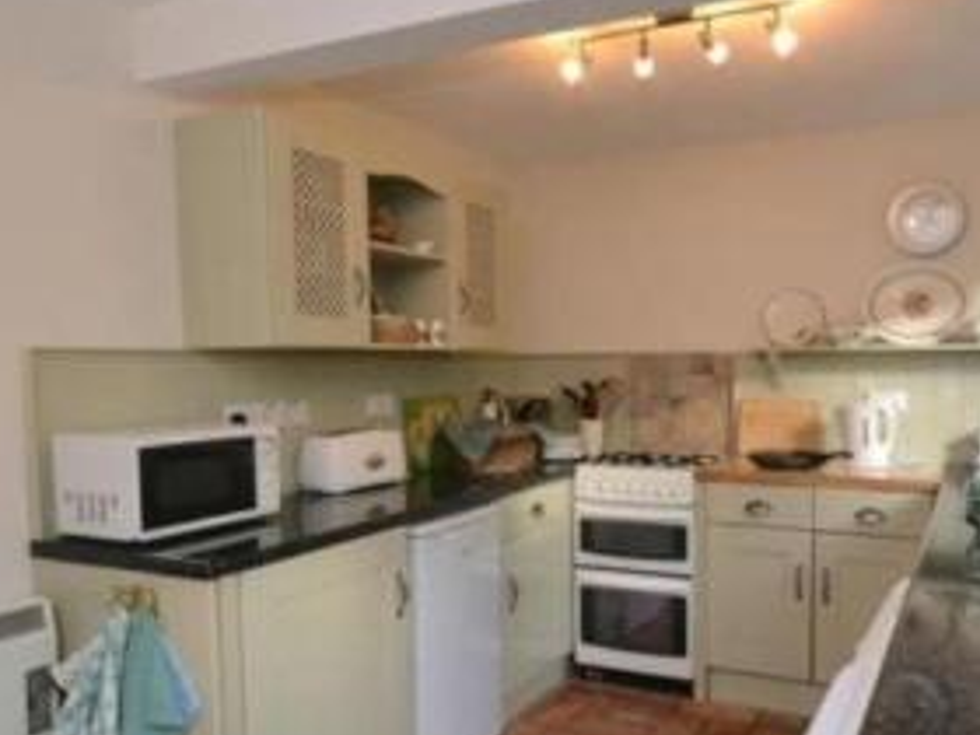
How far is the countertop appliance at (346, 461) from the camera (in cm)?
253.9
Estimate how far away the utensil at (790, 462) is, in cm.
297.1
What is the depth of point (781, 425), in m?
3.242
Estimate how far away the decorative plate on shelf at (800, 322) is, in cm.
324.9
